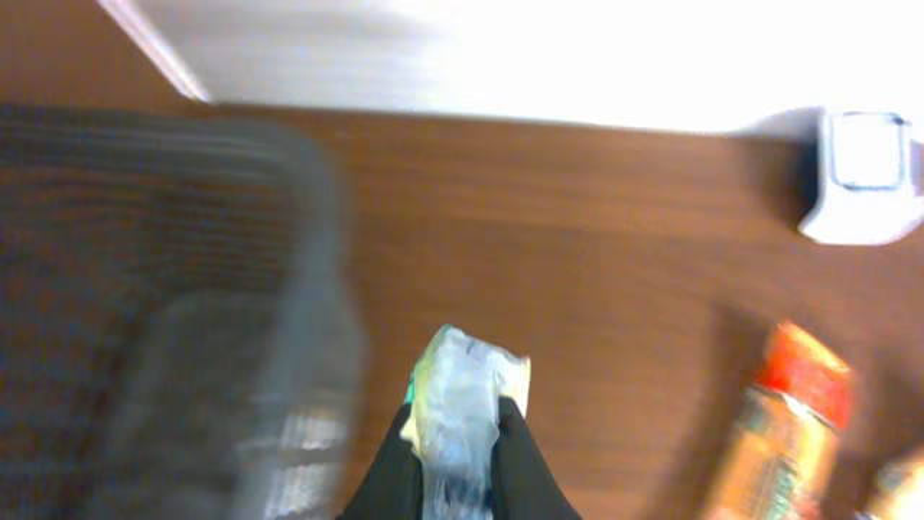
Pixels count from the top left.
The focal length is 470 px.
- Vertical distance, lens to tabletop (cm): 46
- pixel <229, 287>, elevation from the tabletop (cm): 3
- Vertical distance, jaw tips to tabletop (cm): 36
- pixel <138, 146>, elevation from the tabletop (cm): 21
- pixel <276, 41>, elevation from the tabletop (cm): 13
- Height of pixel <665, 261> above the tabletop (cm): 0
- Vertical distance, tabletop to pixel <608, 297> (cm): 0
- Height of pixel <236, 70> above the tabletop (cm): 9
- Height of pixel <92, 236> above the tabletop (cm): 14
